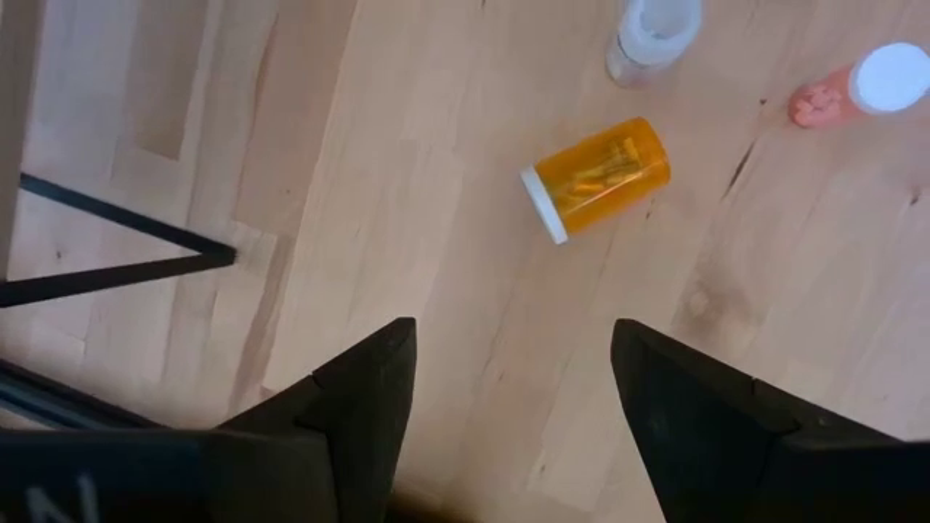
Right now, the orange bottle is 15.2 cm from the gripper tips.
